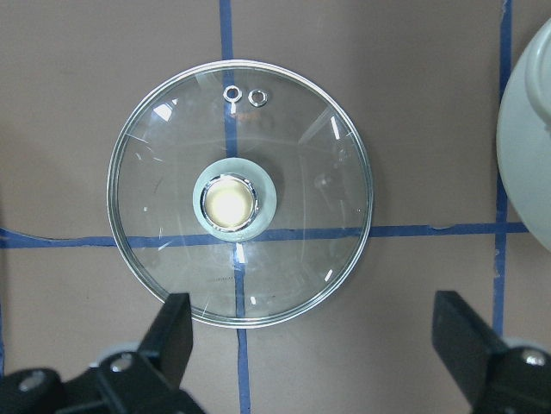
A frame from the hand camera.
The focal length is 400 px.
**Teleop here, how wide is the lid at 239,185 so I can set the jaws? A rough figure will do. Reply in plain English.**
24 centimetres, roughly.

**What's the depth to the lid at 239,185? A rough figure will do. Reply in plain English.**
The camera is 30 centimetres from the lid at 239,185.

